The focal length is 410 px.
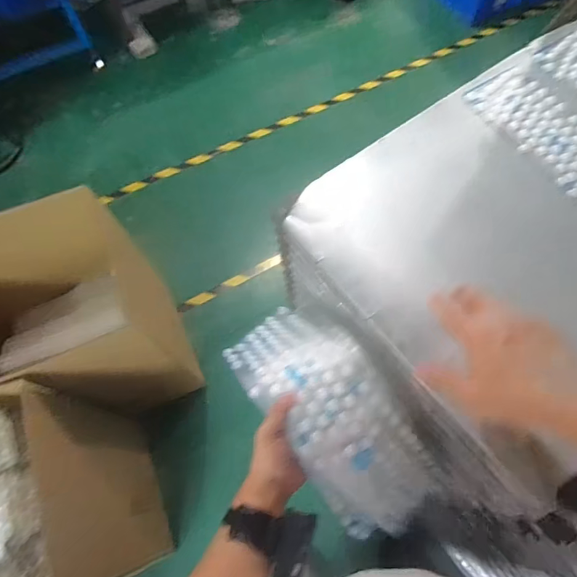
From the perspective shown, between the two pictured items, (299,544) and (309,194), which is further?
(309,194)

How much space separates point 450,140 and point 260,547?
600mm

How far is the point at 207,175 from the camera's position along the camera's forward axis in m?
2.27

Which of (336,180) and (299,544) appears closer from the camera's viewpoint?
(299,544)

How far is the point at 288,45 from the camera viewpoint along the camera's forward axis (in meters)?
2.53

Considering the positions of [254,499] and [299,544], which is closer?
[299,544]

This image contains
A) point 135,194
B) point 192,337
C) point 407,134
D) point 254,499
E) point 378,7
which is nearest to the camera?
point 254,499

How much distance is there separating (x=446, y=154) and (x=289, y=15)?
239.3 centimetres

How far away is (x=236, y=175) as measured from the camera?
2.32 m

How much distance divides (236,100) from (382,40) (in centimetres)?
92.6

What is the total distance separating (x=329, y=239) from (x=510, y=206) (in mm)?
258

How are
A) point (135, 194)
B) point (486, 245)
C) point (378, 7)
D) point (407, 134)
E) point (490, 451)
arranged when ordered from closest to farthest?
point (490, 451) < point (486, 245) < point (407, 134) < point (135, 194) < point (378, 7)

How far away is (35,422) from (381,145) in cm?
100.4

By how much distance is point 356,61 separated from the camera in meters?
2.60

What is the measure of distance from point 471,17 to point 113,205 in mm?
2093

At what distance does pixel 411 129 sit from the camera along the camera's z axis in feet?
2.06

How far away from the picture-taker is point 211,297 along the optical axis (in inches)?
68.95

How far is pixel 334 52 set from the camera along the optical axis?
2.57 metres

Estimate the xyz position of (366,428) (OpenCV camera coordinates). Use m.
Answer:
(0.094, 0.168, 0.463)

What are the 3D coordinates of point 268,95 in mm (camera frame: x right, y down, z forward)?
(-94, -1146, 2619)

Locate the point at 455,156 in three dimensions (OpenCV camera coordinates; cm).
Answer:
(24.9, -19.1, 59.7)

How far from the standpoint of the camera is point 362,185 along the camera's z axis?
1.903ft

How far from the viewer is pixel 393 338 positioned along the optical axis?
479 mm
